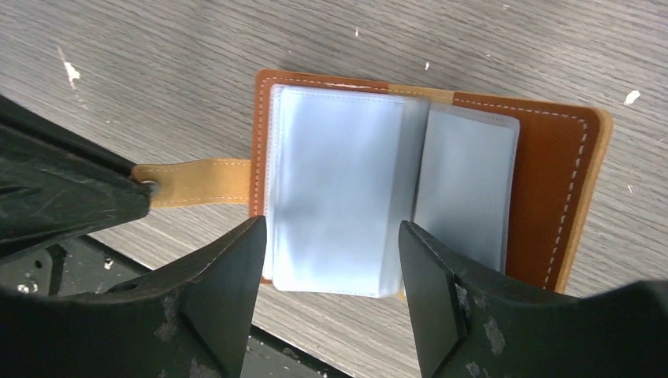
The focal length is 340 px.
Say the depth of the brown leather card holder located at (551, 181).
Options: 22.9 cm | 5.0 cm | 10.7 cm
10.7 cm
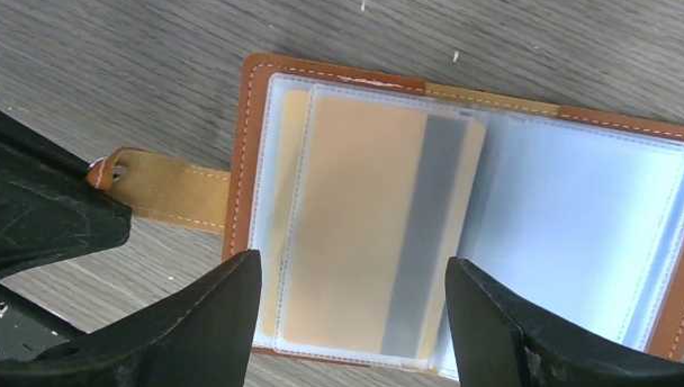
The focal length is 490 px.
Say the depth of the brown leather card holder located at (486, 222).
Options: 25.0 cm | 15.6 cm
15.6 cm
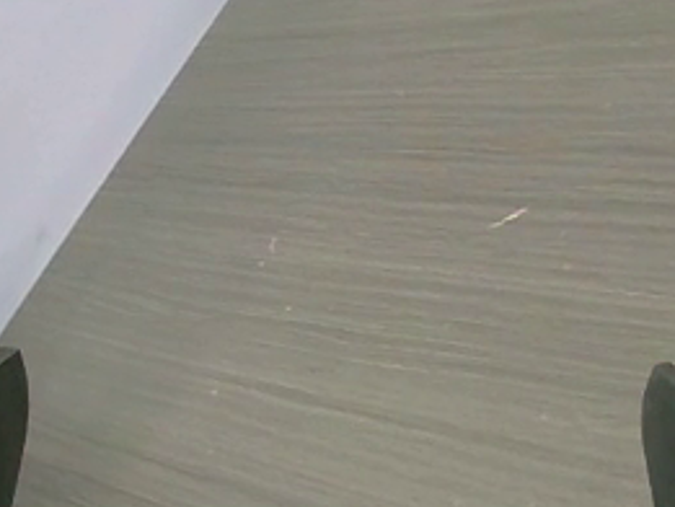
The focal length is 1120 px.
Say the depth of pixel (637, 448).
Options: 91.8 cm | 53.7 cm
53.7 cm
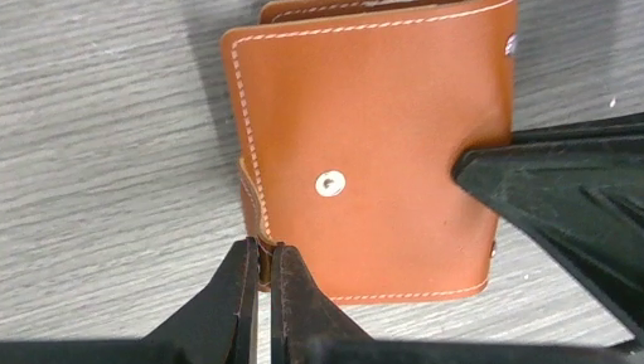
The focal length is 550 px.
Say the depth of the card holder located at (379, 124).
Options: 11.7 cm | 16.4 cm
16.4 cm
